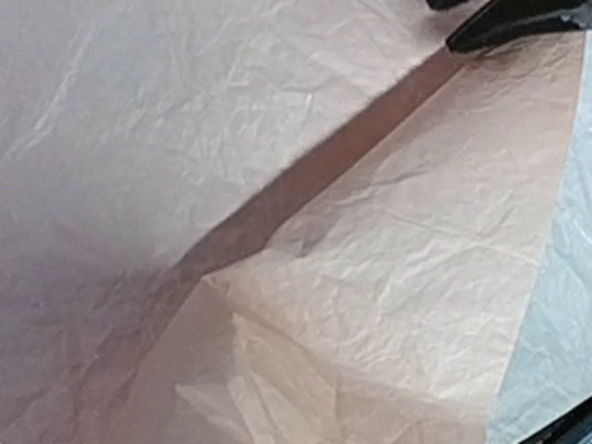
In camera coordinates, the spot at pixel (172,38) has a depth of 27.6 centimeters.
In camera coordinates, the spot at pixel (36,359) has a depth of 25.0 centimeters.
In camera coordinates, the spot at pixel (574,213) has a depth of 32.4 centimeters.
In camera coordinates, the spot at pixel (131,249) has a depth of 26.7 centimeters.
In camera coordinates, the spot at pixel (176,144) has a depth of 27.5 centimeters.
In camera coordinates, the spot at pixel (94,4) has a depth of 27.1 centimeters.
